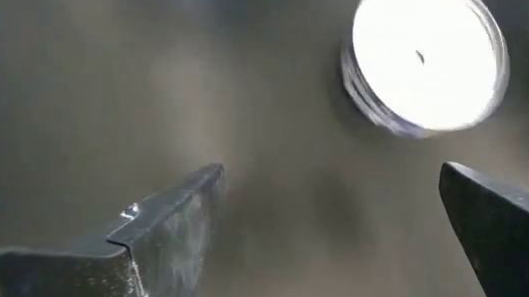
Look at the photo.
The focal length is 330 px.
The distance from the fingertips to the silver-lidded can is 9 centimetres.
